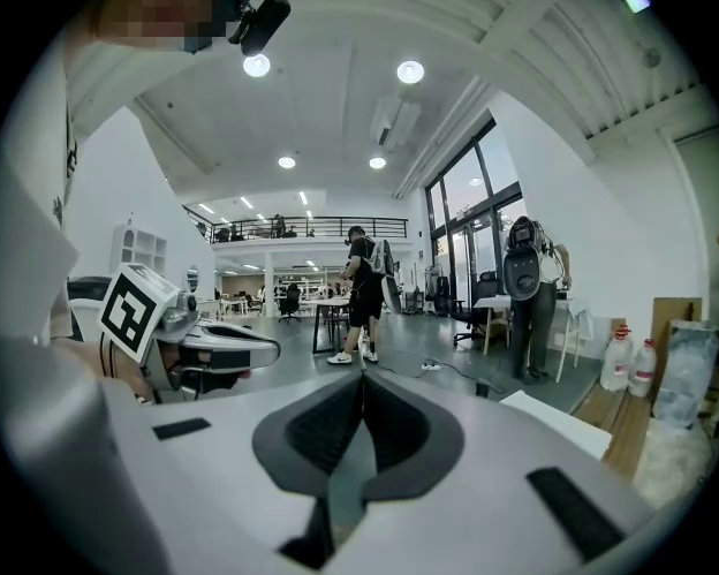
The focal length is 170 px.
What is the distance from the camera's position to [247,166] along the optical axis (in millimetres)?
5034

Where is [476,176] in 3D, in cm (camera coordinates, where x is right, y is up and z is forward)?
(284.5, 271.7, 331.8)

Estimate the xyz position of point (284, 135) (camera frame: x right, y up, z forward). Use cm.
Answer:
(-237.5, 470.5, 412.7)

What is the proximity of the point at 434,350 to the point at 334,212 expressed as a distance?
19.787 ft

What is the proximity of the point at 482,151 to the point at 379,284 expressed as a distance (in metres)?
4.243

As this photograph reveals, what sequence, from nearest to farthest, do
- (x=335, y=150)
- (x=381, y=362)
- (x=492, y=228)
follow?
(x=381, y=362) → (x=492, y=228) → (x=335, y=150)

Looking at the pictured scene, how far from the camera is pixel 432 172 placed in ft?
15.352

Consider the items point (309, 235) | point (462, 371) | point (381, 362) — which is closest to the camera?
point (462, 371)

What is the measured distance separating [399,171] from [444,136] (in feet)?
7.897

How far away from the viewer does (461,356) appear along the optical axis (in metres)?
2.027

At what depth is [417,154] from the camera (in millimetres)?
4679

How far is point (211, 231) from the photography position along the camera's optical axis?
19.184 ft

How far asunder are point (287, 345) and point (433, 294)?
13.716 feet

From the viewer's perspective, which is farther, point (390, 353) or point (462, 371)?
point (390, 353)

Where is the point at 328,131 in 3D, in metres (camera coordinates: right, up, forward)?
(-0.957, 4.706, 4.181)

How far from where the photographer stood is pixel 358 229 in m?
2.180

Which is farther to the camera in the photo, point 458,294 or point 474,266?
point 458,294

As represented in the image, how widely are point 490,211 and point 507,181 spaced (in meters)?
0.746

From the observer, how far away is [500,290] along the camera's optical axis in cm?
251.7

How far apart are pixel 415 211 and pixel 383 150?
2.444m

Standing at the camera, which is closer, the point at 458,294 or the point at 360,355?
the point at 360,355

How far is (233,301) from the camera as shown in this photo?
728.4cm

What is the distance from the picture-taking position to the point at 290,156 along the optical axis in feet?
16.210
